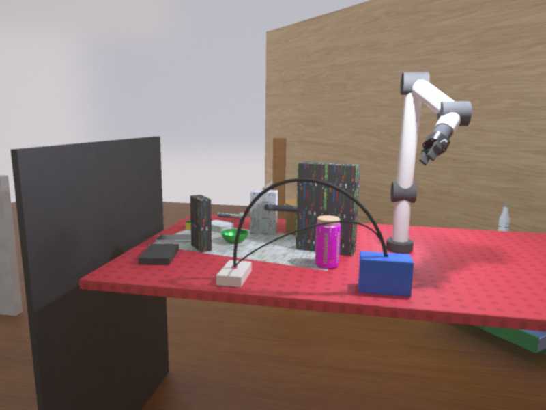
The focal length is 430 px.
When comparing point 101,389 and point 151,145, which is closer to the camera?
point 101,389

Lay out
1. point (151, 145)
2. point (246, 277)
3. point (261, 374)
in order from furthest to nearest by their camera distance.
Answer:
point (261, 374)
point (151, 145)
point (246, 277)

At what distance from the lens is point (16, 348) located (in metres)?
2.384

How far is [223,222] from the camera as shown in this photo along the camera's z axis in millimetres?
1724

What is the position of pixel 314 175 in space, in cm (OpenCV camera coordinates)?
(13.5, -9.6, 139.9)

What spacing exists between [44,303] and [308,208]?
2.768ft

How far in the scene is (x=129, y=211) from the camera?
171.7 cm

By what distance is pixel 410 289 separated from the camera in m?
1.089

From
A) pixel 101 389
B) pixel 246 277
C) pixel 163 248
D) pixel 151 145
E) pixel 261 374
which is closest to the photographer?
pixel 246 277

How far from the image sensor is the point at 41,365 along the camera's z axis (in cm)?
126.2

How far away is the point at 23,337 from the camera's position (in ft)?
8.207

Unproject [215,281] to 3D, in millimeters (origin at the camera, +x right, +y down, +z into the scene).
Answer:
(-157, 207, 1181)

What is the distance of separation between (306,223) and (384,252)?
0.376 meters

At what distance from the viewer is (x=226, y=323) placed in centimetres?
270.8

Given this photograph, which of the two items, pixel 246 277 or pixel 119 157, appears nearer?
pixel 246 277

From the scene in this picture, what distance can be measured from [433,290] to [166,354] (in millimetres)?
1474

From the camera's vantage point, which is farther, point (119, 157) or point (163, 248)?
point (119, 157)

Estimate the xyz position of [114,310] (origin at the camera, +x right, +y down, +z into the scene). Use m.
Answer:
(-0.600, 0.399, 1.642)

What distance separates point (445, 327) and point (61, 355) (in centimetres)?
220.8

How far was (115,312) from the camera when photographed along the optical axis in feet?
5.421

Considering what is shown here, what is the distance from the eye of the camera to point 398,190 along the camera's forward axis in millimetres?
1415

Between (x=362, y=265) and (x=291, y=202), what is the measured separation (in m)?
0.691

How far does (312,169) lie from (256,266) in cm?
35.8
